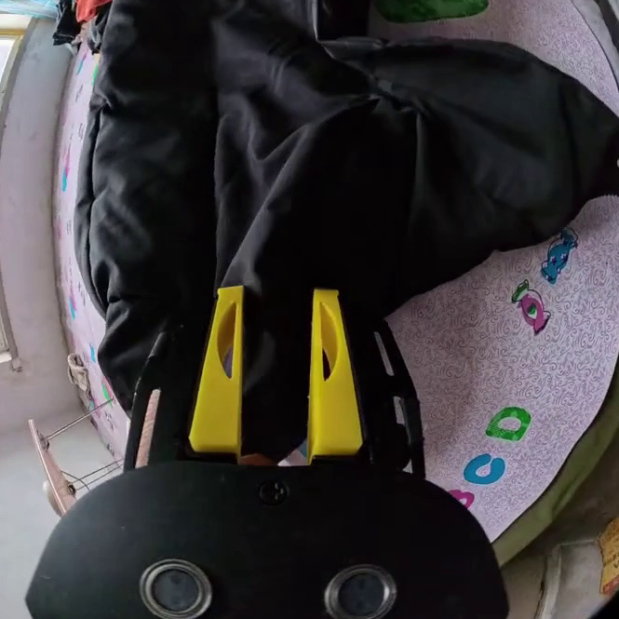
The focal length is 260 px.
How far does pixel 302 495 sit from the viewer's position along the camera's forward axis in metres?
0.049

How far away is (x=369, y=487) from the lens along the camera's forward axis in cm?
5.1

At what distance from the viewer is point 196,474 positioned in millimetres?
48

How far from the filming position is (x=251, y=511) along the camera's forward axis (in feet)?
0.146

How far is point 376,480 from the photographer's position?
5.3 cm

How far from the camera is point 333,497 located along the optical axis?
0.049 meters
